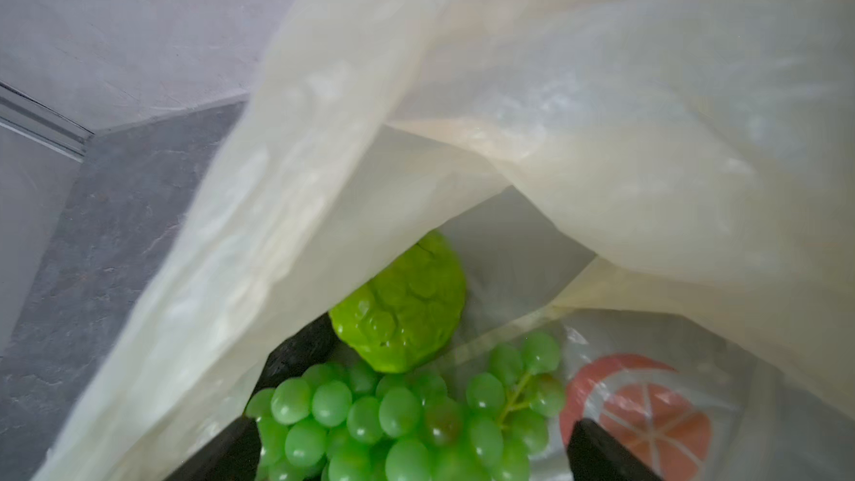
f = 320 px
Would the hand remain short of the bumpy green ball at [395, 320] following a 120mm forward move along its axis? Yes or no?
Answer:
No.
